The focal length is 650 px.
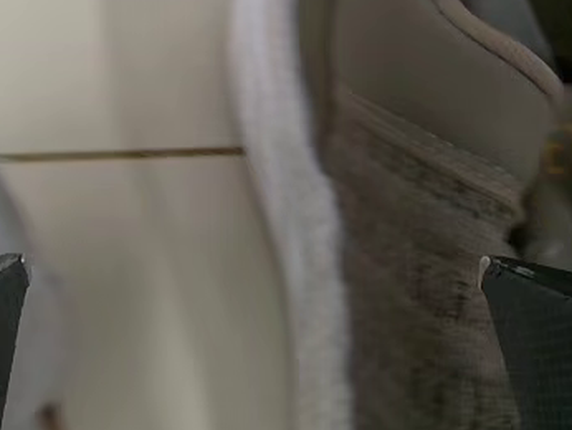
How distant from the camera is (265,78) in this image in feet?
0.554

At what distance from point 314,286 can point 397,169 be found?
33 millimetres

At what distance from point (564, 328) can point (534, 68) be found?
0.052 meters

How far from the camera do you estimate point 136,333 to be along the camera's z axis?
163 mm

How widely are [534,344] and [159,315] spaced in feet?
0.330

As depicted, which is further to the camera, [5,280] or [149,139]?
[149,139]

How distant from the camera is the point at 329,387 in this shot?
0.478 feet

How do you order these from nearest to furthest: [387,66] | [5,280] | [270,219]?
[5,280]
[387,66]
[270,219]

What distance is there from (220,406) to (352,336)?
4.2cm

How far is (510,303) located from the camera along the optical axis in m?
0.098

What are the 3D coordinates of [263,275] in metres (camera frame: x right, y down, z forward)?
(-0.006, 0.016, 0.179)

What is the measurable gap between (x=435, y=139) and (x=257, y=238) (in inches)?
2.81

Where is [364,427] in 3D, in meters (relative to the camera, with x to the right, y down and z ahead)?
(0.017, 0.046, 0.143)

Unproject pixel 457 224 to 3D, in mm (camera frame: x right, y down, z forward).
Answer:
(31, 2, 124)

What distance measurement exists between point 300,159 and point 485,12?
4.9 cm

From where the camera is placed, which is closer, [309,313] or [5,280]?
[5,280]

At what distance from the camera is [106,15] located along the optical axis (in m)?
0.195

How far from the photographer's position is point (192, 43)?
200 mm

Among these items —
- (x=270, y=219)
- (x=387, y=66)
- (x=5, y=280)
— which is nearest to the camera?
(x=5, y=280)

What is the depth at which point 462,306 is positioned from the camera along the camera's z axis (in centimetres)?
11.6

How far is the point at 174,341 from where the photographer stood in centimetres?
16.5

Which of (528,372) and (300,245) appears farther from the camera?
(300,245)

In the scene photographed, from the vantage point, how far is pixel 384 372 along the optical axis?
0.450 ft
